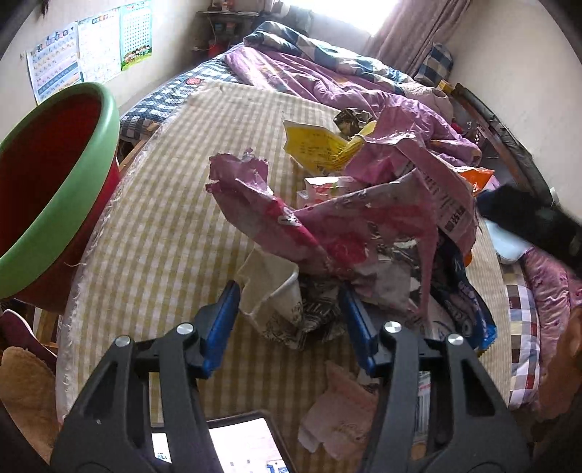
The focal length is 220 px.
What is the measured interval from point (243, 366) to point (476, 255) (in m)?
0.330

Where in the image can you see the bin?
(55, 182)

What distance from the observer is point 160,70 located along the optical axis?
4.879ft

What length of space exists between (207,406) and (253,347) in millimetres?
51

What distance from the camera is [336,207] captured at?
0.360 feet

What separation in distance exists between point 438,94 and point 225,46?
2.301 metres

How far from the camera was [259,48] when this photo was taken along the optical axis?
3.825ft

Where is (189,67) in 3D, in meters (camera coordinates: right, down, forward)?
(-1.172, -1.871, 1.922)

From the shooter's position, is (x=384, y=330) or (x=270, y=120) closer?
(x=384, y=330)

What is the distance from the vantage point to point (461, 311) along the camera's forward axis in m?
0.119

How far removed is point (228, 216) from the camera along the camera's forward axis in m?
0.122

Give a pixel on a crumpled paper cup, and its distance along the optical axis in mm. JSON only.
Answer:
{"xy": [274, 290], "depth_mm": 113}

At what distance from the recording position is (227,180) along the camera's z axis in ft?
0.373

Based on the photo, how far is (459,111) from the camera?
1.370m

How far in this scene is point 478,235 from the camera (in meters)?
0.267

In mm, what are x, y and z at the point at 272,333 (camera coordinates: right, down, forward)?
(-10, 56, 110)

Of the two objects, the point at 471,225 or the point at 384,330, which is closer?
the point at 384,330

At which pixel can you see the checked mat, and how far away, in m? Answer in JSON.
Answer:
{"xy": [163, 237], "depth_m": 0.144}

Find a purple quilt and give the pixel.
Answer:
(327, 83)
